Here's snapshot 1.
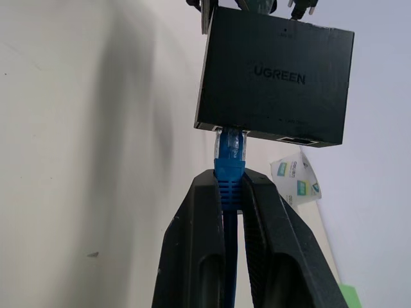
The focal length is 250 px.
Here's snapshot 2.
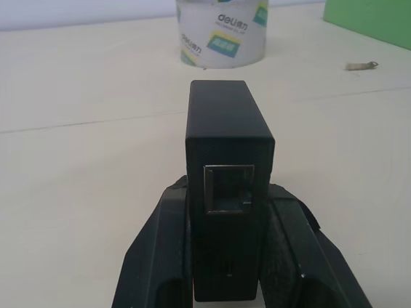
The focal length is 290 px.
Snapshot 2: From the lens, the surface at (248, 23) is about twenty-seven centimetres away.
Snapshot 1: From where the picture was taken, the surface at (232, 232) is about nine centimetres away.
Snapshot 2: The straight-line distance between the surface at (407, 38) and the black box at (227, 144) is thirty-two centimetres.
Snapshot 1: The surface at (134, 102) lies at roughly twenty-two centimetres from the camera.
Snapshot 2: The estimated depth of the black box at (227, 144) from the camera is seven centimetres.
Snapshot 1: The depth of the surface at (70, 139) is fifteen centimetres.
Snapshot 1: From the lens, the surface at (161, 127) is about twenty-four centimetres away.
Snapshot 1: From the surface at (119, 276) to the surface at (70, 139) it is nine centimetres.
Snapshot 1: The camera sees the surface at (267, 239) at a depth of six centimetres.
